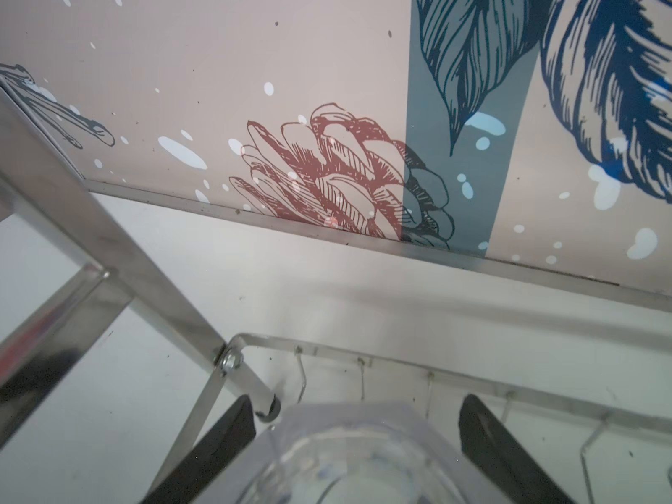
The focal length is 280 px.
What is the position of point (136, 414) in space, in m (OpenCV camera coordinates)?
(-0.143, 0.109, 0.218)

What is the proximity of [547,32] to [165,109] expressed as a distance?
36.2 centimetres

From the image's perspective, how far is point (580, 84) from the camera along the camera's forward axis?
0.557 ft

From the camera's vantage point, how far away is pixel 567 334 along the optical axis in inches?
7.86

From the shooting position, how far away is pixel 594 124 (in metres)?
0.18

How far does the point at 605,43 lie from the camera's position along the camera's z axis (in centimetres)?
15.4

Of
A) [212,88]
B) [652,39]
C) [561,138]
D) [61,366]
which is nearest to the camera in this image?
[61,366]

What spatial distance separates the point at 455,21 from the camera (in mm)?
177

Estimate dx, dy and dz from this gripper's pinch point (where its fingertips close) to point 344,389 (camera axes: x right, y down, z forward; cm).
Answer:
(0.0, 4.3, 10.9)

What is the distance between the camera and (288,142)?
0.29 m

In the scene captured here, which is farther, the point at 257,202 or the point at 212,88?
the point at 257,202

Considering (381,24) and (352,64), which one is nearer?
(381,24)

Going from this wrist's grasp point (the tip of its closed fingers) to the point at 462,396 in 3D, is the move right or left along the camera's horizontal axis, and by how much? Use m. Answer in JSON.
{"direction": "right", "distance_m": 0.079}

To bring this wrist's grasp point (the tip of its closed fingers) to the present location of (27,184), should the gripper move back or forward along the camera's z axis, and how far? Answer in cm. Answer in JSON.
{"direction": "back", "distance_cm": 2.1}

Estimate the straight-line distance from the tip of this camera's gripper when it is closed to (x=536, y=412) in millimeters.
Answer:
153

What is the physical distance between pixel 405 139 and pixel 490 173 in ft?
0.25

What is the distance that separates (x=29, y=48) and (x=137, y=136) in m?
0.12

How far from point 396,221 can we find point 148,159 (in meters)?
0.34

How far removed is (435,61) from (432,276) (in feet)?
0.52

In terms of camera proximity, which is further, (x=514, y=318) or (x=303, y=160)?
(x=303, y=160)

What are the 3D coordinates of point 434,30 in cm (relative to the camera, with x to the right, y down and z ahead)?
(6.7, -14.0, 18.5)

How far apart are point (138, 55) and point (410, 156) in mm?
286

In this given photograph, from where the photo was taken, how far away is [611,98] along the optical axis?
6.61 inches

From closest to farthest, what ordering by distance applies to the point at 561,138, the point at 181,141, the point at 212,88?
the point at 561,138 < the point at 212,88 < the point at 181,141

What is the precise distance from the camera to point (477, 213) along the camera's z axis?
256 millimetres

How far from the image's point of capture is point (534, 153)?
0.21m

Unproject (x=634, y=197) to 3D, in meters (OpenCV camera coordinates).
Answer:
(0.227, -0.039, 0.196)
